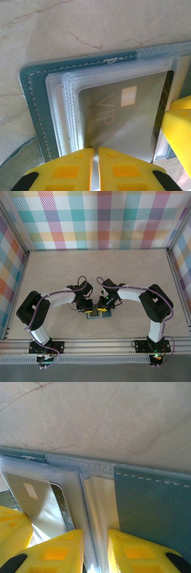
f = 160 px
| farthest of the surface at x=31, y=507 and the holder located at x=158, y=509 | the surface at x=31, y=507 |
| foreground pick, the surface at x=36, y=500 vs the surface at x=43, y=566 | the surface at x=43, y=566 |
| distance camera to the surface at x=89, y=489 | 79 millimeters |
